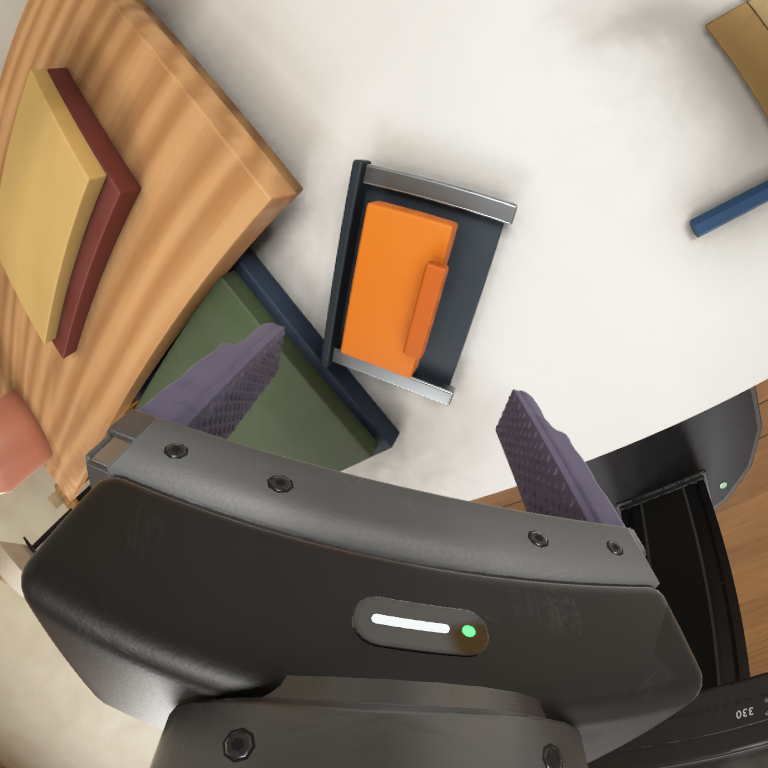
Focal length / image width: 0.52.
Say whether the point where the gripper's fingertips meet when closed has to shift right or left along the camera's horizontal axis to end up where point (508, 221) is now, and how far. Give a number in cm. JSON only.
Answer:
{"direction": "right", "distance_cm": 6.5}

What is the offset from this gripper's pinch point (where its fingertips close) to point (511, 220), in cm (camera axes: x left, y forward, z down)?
(-6.7, 1.9, -9.1)

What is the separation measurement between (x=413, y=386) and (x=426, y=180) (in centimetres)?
14.1

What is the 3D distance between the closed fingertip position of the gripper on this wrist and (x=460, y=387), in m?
0.118

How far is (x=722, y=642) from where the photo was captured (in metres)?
0.388

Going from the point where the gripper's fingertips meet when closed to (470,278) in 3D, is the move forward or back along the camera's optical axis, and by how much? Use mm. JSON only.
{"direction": "forward", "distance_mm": 53}

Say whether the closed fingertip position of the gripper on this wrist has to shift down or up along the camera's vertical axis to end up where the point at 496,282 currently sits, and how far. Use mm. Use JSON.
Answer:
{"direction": "up", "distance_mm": 64}

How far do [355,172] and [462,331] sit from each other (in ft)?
0.403

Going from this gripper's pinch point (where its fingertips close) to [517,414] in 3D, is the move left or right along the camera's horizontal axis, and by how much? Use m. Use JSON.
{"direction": "right", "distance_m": 0.054}

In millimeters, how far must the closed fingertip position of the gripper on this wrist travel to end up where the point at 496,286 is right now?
109

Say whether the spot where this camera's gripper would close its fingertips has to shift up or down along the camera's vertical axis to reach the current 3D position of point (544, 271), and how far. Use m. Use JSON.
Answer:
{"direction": "up", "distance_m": 0.069}

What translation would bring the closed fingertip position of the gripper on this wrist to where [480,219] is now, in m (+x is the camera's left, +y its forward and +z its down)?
(-0.052, 0.033, -0.096)

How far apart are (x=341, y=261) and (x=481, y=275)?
0.089 meters

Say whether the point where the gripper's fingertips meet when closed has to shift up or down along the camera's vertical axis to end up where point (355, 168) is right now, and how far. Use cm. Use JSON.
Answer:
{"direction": "up", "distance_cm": 12.6}

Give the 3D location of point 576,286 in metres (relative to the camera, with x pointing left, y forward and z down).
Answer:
(-0.121, 0.225, -0.061)

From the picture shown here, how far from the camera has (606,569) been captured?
65 mm

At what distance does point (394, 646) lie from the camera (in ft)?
0.139

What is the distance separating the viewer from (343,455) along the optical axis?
0.314m

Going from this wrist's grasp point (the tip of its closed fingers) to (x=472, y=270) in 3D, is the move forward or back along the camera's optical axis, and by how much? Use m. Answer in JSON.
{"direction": "forward", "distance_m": 0.050}

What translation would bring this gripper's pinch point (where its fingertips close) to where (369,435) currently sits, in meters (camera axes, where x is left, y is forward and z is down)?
(0.017, 0.127, 0.042)
